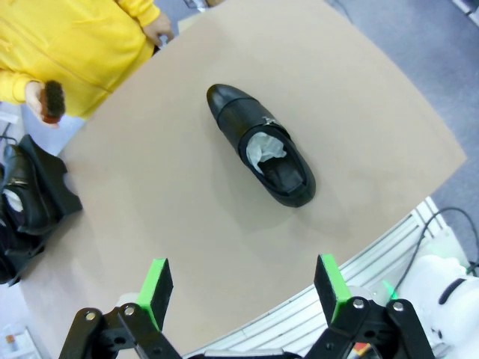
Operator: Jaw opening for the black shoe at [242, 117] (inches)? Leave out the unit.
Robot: 3.1
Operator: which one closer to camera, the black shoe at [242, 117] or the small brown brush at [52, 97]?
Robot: black shoe
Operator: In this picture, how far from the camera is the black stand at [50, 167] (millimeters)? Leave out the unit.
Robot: 545
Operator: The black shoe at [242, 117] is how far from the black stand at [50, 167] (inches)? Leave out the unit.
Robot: 18.9
